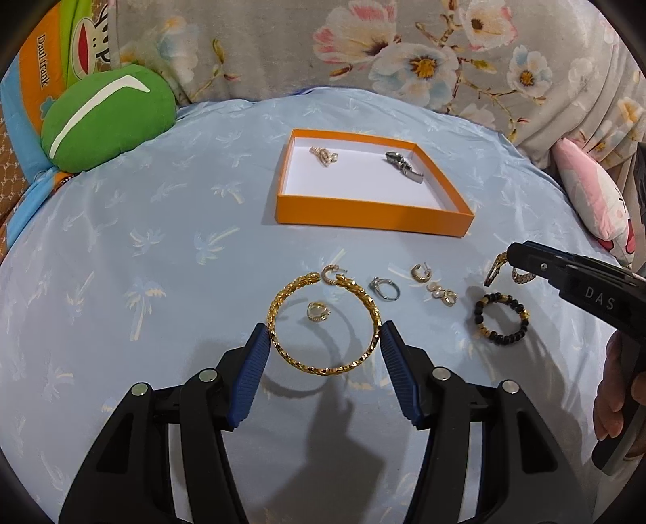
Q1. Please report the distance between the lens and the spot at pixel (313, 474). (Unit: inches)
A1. 3.9 inches

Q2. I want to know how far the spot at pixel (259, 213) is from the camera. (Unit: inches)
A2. 9.6 inches

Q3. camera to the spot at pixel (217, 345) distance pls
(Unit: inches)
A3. 5.8 inches

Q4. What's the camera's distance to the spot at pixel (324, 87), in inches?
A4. 19.3 inches

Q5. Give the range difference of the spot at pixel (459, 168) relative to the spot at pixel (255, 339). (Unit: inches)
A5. 11.4 inches

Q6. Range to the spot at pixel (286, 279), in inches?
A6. 7.5 inches

